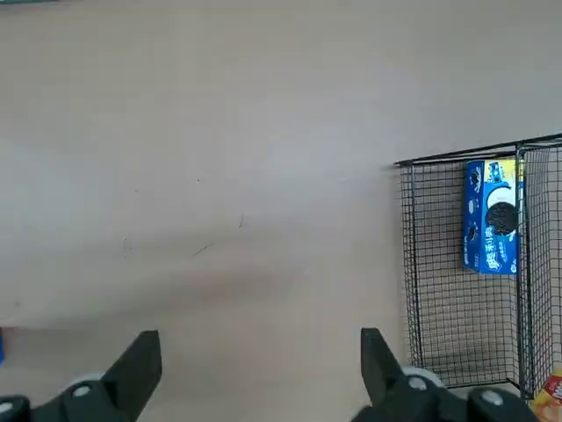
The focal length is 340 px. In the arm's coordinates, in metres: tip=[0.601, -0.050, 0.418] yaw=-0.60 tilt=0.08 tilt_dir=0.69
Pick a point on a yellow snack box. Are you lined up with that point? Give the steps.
Yellow snack box: at (547, 403)
Going straight down, the gripper lands at: (272, 235)
Error right in the image ~ 0.298 m
Error up in the image ~ -0.163 m
Image right, in the arm's axes = (cos(yaw), sin(yaw)) = (cos(-0.60), sin(-0.60)) = (0.825, -0.565)
Image up, in the arm's axes = (-sin(yaw), cos(yaw)) = (0.565, 0.825)
Move = error right * image right + error up * image up = 0.298 * (0.825, -0.565) + (-0.163) * (0.565, 0.825) = (0.154, -0.303) m
New position = tip + move = (0.601, -0.050) + (0.154, -0.303) = (0.755, -0.353) m
Length of the move = sqrt(0.154**2 + (-0.303)**2) = 0.340 m
Lined up (within 0.02 m)? 0.340 >= 0.02, so no
